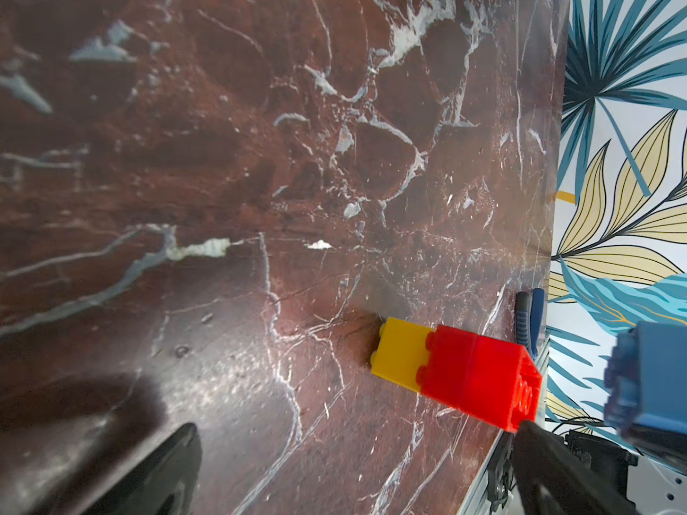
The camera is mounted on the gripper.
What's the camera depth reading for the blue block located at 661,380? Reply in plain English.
The blue block located at 661,380 sits about 10.7 cm away.
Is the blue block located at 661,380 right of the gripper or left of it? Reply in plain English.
Right, that's it.
